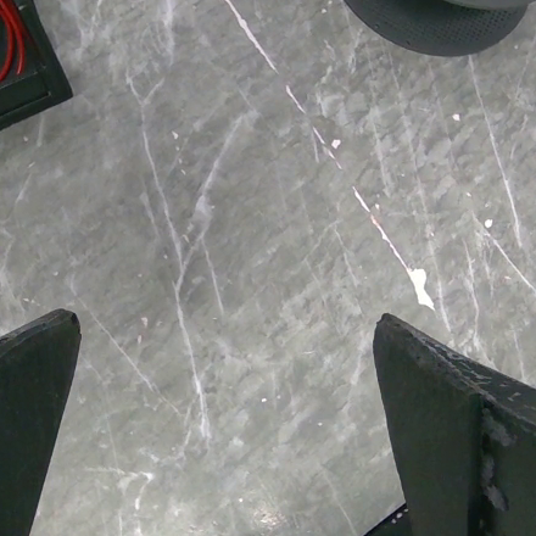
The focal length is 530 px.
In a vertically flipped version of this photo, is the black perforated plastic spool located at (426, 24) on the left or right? right
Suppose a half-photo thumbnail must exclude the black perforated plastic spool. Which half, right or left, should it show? left
